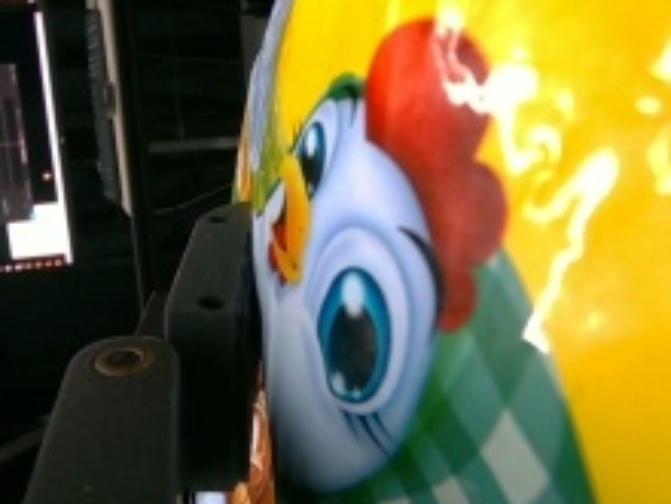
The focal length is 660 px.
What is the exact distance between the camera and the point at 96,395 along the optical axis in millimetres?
79

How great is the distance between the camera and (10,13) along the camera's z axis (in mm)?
1561

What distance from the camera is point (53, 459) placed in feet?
0.225

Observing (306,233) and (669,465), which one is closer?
(669,465)

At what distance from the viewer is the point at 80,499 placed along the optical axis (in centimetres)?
6.4

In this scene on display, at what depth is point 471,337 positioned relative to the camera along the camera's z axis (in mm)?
61

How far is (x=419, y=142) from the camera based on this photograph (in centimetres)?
6.4

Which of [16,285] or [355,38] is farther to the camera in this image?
[16,285]

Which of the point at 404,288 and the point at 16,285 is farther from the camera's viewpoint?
the point at 16,285

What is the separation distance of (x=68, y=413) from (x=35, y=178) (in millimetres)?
1718

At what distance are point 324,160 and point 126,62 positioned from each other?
49.94 inches

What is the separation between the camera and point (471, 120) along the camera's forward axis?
60 millimetres

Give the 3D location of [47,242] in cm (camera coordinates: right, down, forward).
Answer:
(-72.9, -2.3, 164.9)

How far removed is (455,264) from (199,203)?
6.029ft

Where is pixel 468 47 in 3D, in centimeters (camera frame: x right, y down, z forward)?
(1.2, -1.8, 6.0)

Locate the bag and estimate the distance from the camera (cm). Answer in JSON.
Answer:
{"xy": [654, 200], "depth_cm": 5.2}

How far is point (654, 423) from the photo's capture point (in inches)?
2.05
